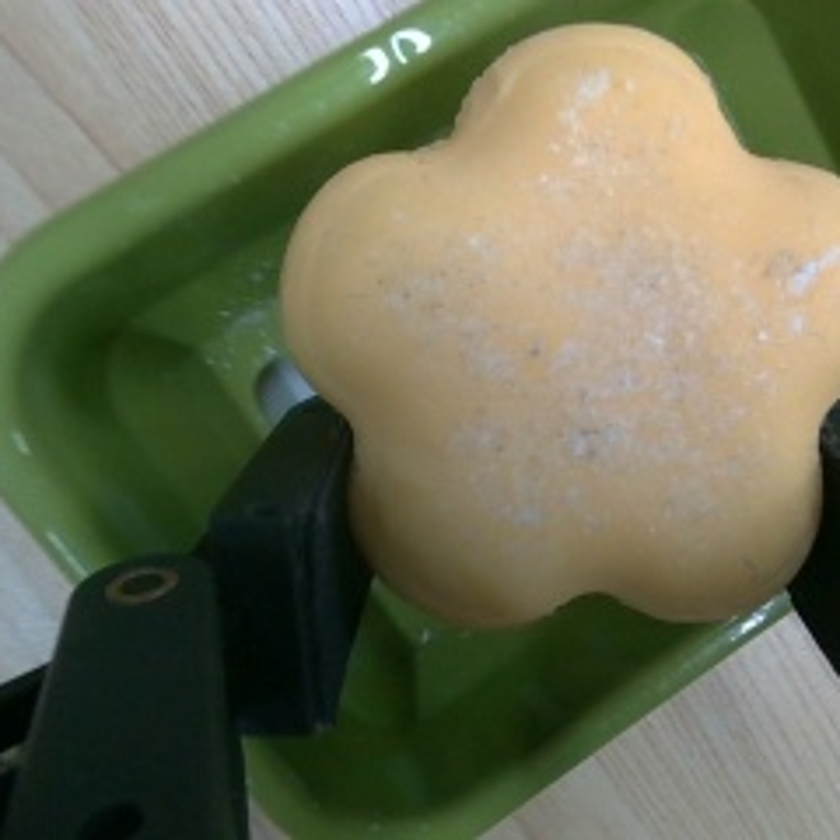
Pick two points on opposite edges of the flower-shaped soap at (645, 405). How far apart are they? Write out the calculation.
Real size ≈ 4.9 cm
Opposite edges: (349, 168), (810, 538)
Size in the image = √((810 − 349)² + (538 − 168)²) = 591 px
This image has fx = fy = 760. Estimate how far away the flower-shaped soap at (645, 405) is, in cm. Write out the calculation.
Depth = focal length × real size / size in the image = 760 × 4.9 / 591 = 6.3 cm
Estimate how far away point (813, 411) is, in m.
0.06
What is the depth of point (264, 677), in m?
0.06
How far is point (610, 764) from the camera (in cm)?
14.3
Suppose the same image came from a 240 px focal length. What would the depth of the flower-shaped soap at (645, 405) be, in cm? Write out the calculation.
Depth = focal length × real size / size in the image = 240 × 4.9 / 591 = 2.0 cm
